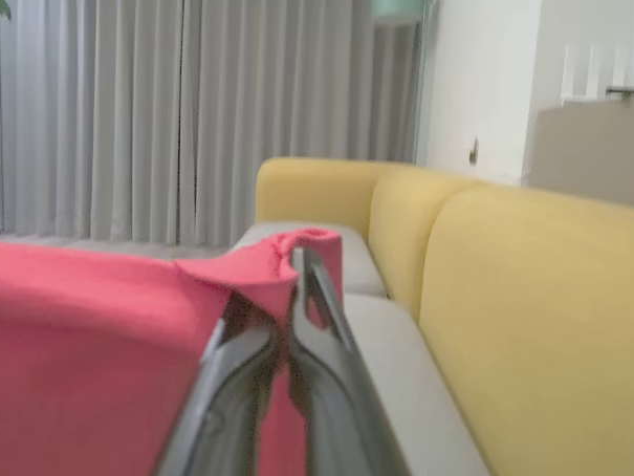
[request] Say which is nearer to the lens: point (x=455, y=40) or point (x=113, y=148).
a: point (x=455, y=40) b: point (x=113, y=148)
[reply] a
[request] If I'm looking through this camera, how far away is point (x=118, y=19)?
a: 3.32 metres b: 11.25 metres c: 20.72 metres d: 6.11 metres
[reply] a
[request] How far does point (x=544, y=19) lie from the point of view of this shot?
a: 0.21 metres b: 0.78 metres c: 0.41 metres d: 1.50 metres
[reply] d
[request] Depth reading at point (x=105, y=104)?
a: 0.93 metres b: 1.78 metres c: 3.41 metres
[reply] c
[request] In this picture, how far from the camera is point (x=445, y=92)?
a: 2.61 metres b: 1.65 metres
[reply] a
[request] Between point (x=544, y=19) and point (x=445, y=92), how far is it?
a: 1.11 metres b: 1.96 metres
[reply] a
